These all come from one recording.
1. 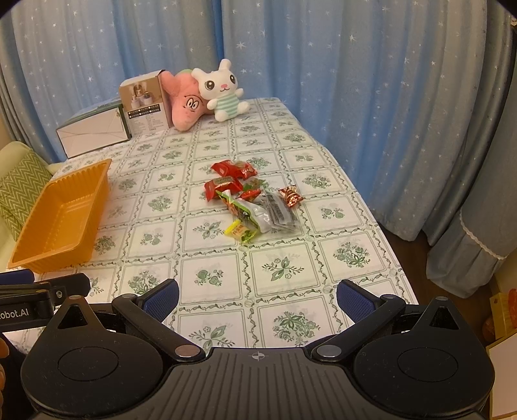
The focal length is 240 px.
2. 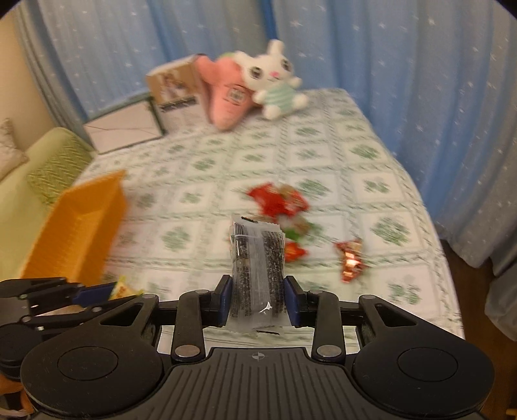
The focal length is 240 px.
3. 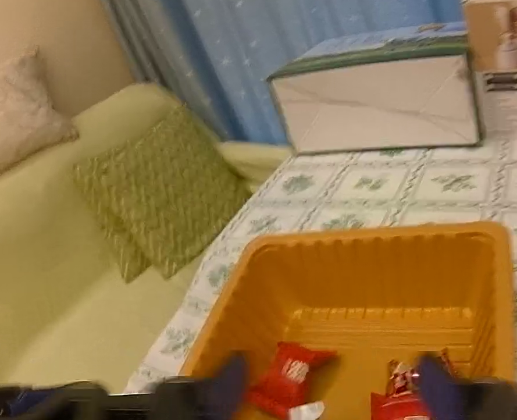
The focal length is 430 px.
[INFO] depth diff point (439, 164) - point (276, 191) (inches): -4
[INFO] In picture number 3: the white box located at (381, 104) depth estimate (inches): 21
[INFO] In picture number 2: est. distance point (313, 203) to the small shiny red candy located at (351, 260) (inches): 5
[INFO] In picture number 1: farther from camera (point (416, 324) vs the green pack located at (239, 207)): green pack located at (239, 207)
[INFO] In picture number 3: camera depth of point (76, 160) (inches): 48
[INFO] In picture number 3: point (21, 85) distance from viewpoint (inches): 48
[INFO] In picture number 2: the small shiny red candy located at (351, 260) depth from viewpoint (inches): 10
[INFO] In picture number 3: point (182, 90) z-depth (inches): 57
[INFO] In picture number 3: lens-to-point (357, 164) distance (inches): 22
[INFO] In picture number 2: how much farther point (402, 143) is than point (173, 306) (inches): 25
